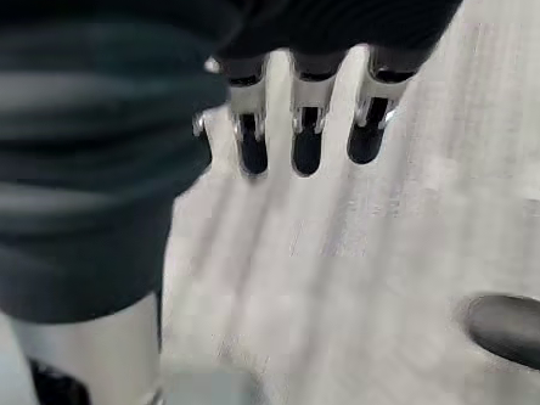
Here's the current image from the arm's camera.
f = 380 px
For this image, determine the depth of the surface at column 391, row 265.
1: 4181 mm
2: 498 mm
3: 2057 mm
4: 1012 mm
2
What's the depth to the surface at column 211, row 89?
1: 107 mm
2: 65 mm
2
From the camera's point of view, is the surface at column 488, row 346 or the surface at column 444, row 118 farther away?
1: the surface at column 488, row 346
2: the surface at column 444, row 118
2
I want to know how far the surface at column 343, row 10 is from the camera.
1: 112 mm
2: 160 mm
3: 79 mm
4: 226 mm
3
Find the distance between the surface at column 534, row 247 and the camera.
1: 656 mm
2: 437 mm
2
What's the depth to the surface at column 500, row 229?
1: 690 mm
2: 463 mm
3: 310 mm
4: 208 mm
2
